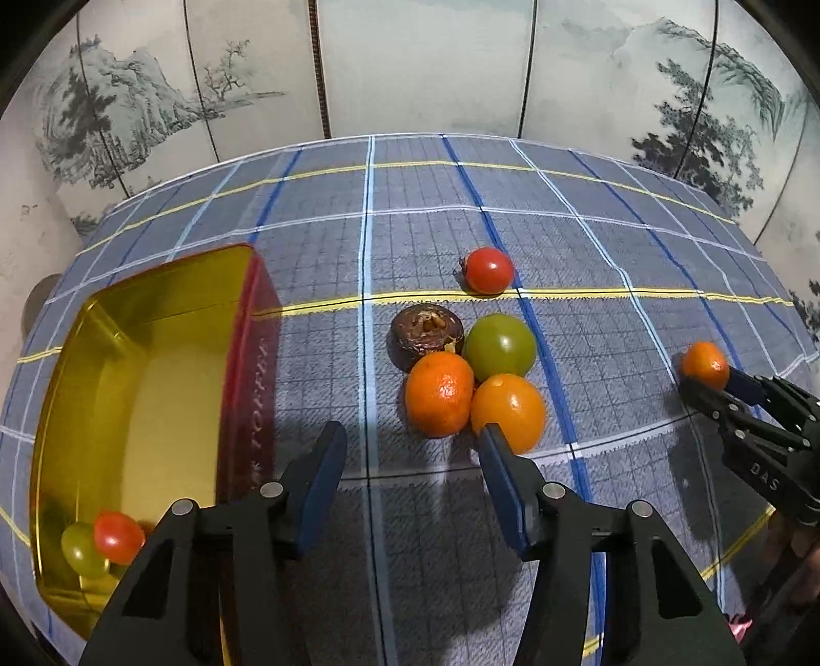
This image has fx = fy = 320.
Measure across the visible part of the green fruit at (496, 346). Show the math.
Physical size ≈ 3.7 cm
Endpoints: (462, 351), (535, 341)
Size in pixels = √((535 - 462)² + (351 - 341)²) = 74 px
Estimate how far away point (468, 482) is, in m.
0.136
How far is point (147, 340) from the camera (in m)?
0.180
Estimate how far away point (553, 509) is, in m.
0.068
